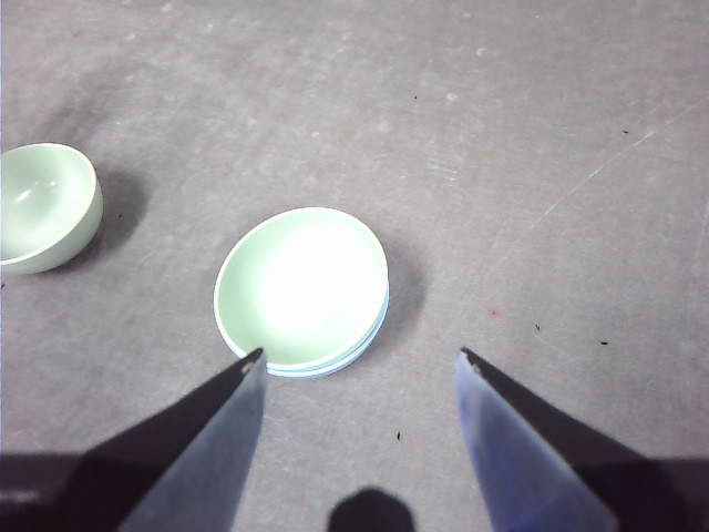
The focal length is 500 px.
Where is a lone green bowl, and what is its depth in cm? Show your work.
Location: (43, 205)
Endpoints: (52, 143), (52, 268)
Span in the image = 268 - 143 = 125 px
Actual span ≈ 11.7 cm
Depth = focal length × actual span / span in the image = 500 × 11.7 / 125 = 46.8 cm
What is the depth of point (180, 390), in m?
0.41
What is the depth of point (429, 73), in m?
0.58
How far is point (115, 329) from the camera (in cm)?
43.8
